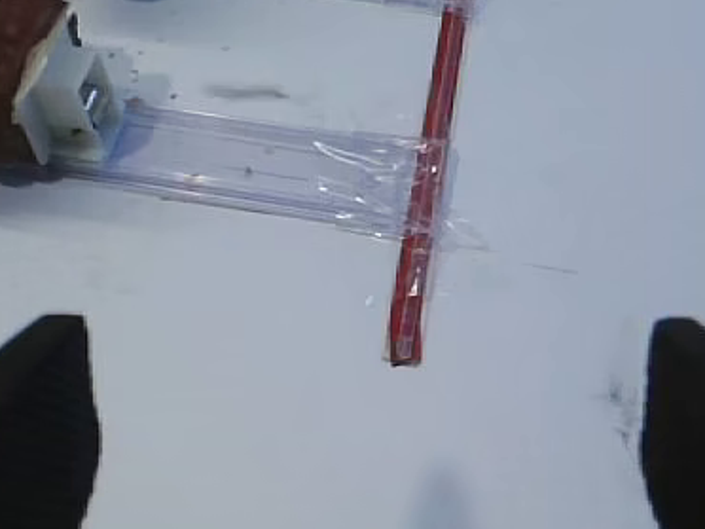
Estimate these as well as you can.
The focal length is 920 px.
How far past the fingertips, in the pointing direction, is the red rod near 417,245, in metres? 0.187
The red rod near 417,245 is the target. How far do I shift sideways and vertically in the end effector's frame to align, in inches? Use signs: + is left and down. -0.7, 3.2
